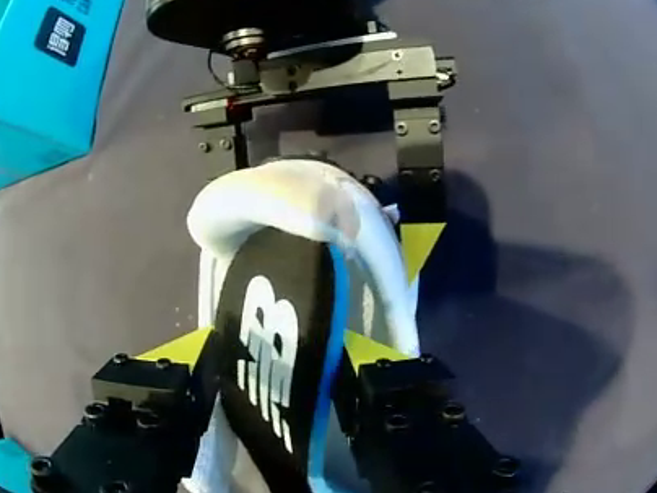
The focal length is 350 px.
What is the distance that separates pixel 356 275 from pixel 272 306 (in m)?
0.030

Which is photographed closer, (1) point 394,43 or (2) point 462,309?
(1) point 394,43

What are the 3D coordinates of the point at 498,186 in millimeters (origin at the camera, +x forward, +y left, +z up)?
(183, -101, 31)

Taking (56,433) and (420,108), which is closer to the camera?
(420,108)

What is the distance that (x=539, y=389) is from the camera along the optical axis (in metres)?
0.169

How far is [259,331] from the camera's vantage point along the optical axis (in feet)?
0.367

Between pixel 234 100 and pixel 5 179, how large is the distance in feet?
1.311

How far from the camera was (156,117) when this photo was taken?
0.248m

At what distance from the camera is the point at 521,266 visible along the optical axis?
0.178 metres

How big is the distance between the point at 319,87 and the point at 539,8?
0.659ft

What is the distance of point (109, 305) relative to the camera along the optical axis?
0.818 ft

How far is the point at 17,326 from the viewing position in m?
0.297

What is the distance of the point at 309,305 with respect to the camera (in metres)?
0.100

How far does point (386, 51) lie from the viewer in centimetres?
11.7

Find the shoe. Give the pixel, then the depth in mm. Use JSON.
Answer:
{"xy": [304, 200], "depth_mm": 97}

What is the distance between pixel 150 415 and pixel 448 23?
0.860 ft

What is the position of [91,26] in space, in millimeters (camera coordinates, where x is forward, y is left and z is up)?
(243, 245, 228)

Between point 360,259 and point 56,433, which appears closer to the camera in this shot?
point 360,259
